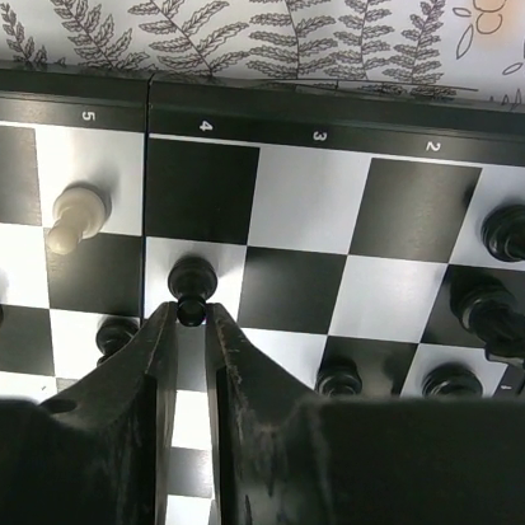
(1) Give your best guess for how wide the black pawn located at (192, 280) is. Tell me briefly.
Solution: roughly 1.4 centimeters
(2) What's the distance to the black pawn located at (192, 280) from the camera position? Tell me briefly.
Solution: That's 15.5 centimeters.
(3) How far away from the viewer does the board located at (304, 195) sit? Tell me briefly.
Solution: 14.6 centimeters or so.
